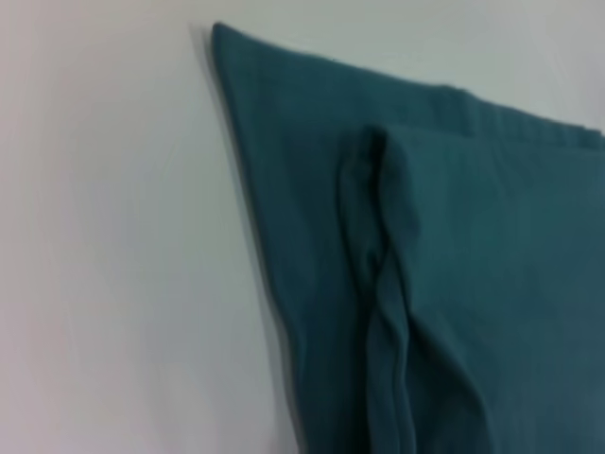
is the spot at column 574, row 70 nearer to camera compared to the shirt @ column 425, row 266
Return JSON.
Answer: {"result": false}
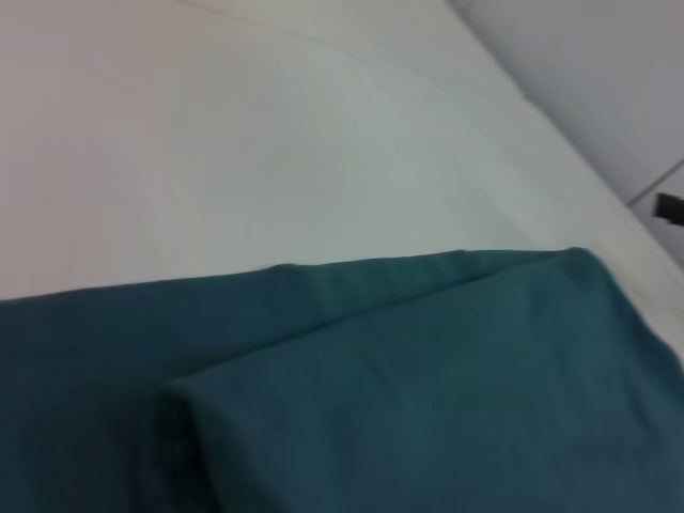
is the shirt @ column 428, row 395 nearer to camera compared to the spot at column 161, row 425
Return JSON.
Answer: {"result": false}
